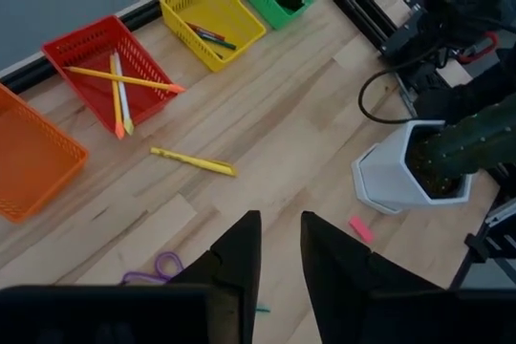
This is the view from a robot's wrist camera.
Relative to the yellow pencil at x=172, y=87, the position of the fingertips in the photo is lower.
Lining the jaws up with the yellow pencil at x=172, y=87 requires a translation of 5.1in left and 0.9in up.
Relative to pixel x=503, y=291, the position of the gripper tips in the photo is higher.
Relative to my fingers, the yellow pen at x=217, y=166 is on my left.
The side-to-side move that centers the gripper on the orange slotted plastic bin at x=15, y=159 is 13.0in left.
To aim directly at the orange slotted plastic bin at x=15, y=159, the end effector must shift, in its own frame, down.
